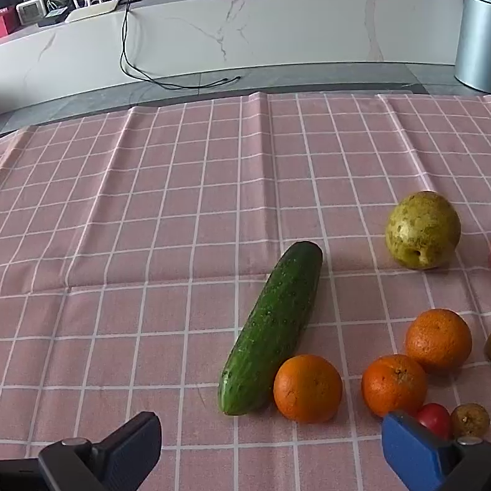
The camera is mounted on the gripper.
If you edit the photo so the yellowish-green fruit located at [422, 228] and the cucumber trade places, would the yellowish-green fruit located at [422, 228] then be on the left or right of the cucumber?
left

In image pixels, stepping by dx = x of the cucumber minus x of the big orange located at [394, 383] moves you which way, right or left?
left

If this photo were mirrored side-to-side, on which side of centre would the yellowish-green fruit located at [422, 228] be: left or right?
left

